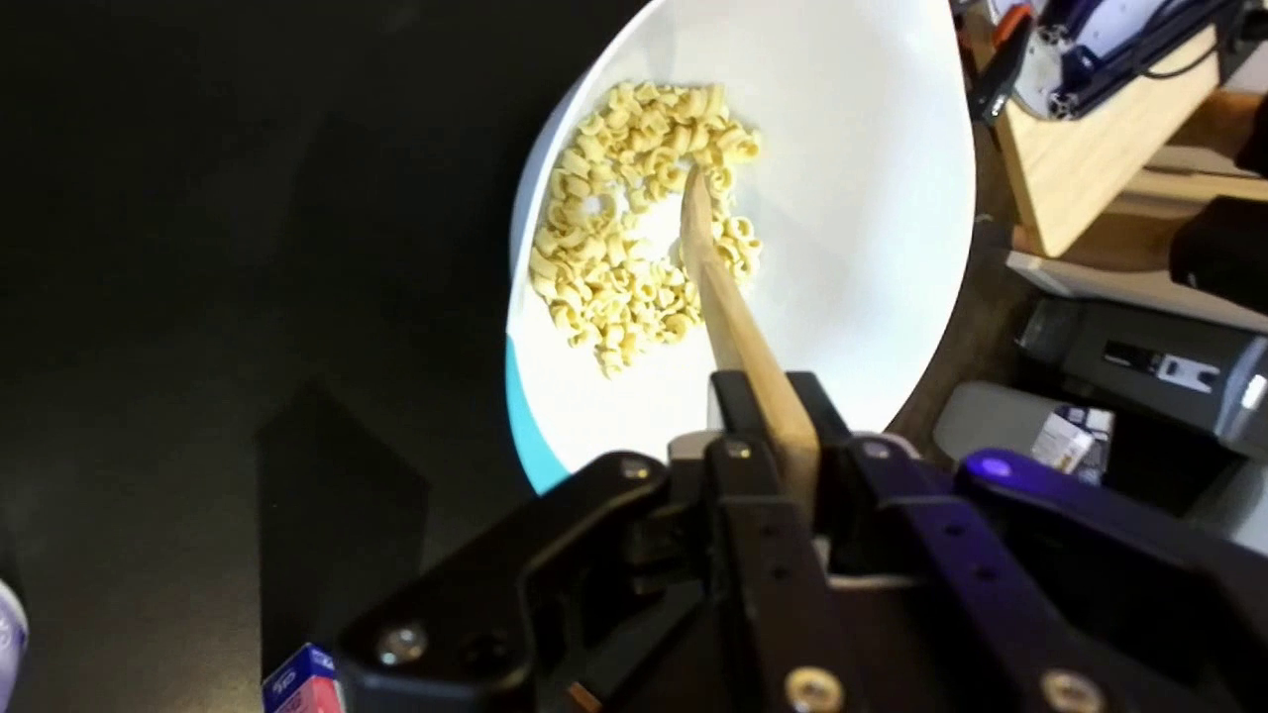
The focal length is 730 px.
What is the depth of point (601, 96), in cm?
43.5
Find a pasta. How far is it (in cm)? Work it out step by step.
Pixel: (603, 268)
Endpoints: (548, 311), (740, 123)
Apparent size = sqrt((740 - 548)^2 + (311 - 123)^2) = 269 px
Real size: about 17.5 cm
Distance = focal length * real size / apparent size = 730 * 17.5 / 269 = 47.5 cm
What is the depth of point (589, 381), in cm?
45.3
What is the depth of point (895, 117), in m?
0.423
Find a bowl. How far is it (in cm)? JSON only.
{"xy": [853, 178], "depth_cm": 46.1}
